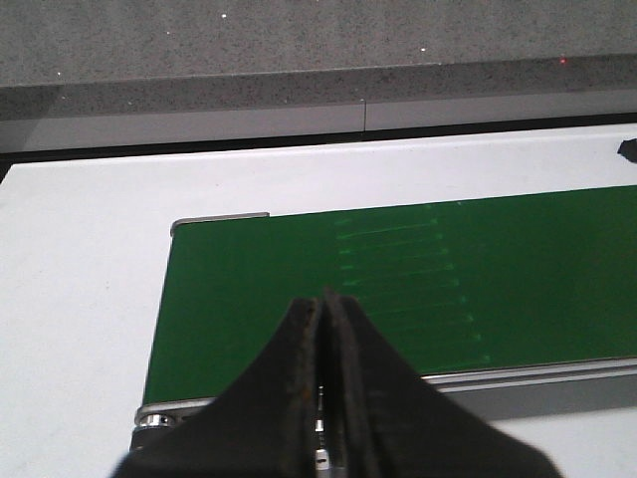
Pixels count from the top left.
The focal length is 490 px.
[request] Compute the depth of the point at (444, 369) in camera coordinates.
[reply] Approximately 297 millimetres
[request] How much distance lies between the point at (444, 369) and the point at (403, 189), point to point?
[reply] Approximately 252 millimetres
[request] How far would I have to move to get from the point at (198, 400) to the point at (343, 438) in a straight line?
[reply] Approximately 229 millimetres
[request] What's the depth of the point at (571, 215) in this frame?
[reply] Approximately 385 millimetres
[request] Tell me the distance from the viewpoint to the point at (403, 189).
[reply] Approximately 518 millimetres
